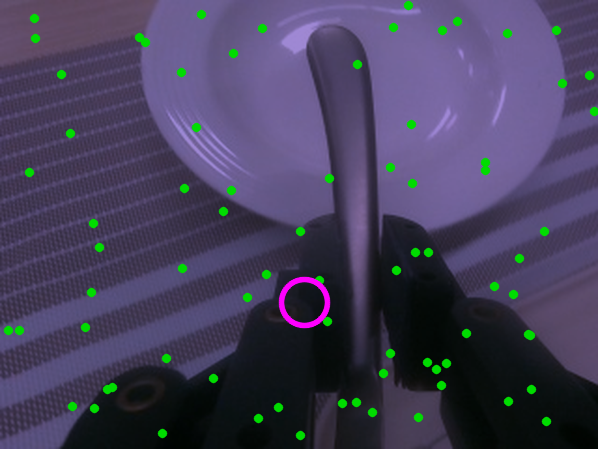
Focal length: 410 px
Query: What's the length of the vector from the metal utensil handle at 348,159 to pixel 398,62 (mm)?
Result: 162
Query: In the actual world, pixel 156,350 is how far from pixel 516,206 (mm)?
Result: 184
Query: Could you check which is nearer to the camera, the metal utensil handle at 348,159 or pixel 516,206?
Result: metal utensil handle at 348,159
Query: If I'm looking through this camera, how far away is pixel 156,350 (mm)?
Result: 173
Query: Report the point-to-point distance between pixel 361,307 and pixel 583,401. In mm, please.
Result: 44
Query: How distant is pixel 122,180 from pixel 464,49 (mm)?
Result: 197
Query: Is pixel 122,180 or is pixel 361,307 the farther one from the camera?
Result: pixel 122,180
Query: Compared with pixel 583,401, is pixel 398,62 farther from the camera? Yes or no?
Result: Yes
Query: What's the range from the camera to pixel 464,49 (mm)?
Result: 222
